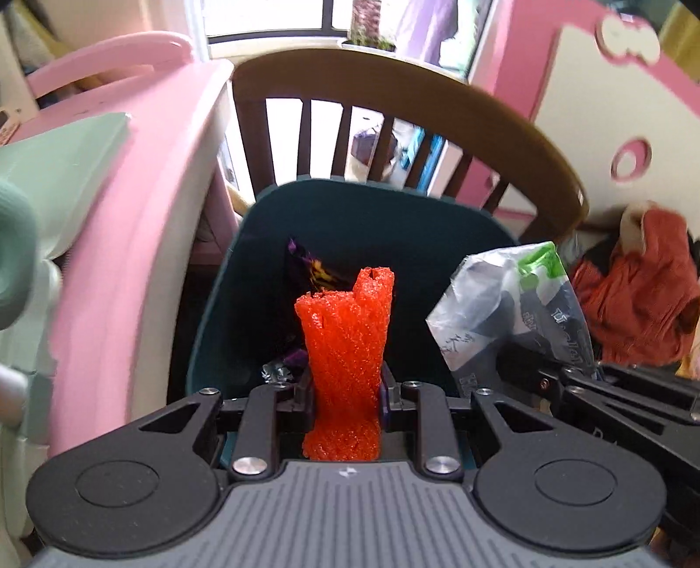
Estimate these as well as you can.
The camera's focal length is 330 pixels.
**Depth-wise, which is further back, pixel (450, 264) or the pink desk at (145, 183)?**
pixel (450, 264)

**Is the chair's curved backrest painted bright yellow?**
No, the chair's curved backrest is brown.

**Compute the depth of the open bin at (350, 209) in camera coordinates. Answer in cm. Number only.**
27.4

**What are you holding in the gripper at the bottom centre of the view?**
I am holding a bright red, mesh-like piece of material.

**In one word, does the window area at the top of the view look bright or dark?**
Bright

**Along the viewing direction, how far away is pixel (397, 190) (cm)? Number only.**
25.9

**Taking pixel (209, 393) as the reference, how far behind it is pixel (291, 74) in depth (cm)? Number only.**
23.9

